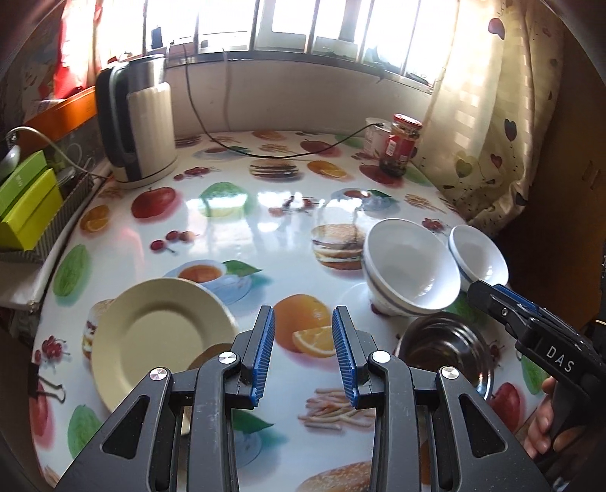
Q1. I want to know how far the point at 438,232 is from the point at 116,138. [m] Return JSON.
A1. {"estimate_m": 0.529}

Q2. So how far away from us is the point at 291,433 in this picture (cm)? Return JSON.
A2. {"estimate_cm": 15.3}

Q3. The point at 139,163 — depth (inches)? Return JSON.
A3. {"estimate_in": 12.2}

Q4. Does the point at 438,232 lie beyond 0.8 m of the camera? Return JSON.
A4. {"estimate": false}

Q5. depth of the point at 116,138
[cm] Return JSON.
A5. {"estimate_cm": 21.7}

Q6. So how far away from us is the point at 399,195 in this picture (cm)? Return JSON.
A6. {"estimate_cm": 41.4}

